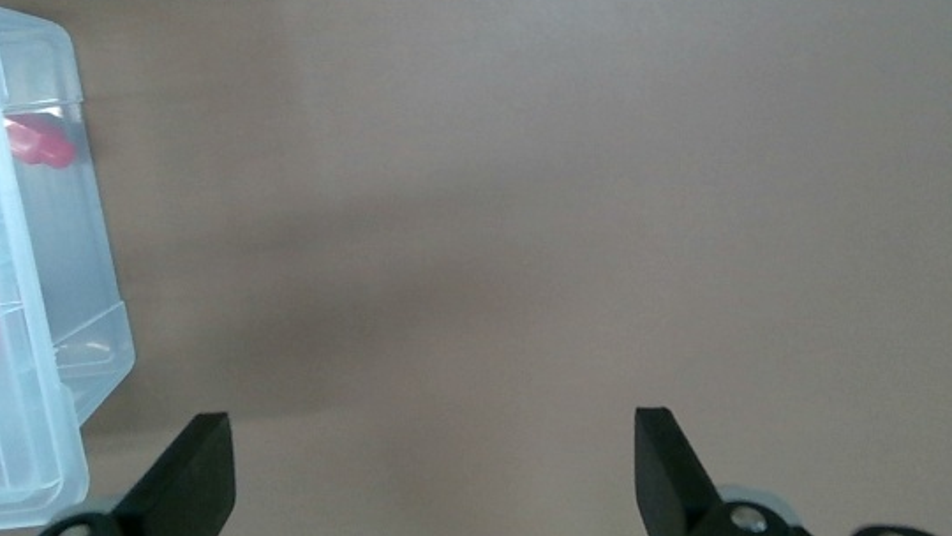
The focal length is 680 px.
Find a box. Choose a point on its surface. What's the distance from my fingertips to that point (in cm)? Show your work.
Where the fingertips would meet: at (435, 422), depth ≈ 16.4 cm
Box: at (23, 348), depth ≈ 47.3 cm
Forward = object depth - fingertip depth = 47.3 - 16.4 = 30.9 cm
Right of the fingertips ≈ -30.9 cm
Down from the fingertips ≈ 6.2 cm
Distance = sqrt(forward^2 + right^2 + down^2) = sqrt(30.9^2 + (-30.9)^2 + 6.2^2) = 44.1 cm
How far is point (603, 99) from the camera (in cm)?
61.0
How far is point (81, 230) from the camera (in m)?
0.612
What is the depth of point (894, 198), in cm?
61.7
